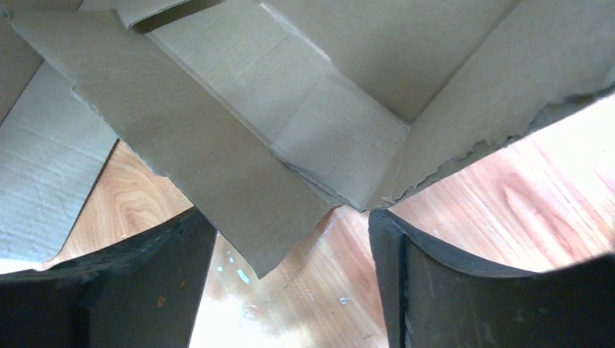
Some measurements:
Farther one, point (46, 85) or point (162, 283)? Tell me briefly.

Looks like point (46, 85).

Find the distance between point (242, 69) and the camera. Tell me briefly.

Estimated at 0.179 metres.

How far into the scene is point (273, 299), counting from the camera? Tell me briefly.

About 0.163 metres from the camera.

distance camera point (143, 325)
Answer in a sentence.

Point (143, 325) sits about 0.084 metres away.

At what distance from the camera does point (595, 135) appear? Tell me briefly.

Somewhere near 0.169 metres.

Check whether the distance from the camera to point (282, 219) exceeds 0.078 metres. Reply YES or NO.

YES

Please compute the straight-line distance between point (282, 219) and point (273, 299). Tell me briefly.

Looks like 0.047 metres.

